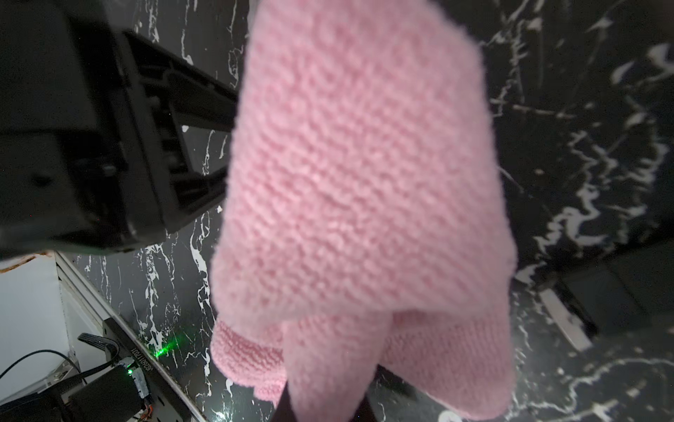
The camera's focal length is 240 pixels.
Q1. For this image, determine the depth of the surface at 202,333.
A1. 23.5 centimetres

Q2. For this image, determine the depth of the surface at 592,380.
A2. 9.5 centimetres

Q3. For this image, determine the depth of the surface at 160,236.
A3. 8.1 centimetres

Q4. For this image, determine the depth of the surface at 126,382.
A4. 29.5 centimetres

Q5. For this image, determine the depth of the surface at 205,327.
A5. 23.0 centimetres

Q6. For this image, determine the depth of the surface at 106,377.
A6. 29.0 centimetres

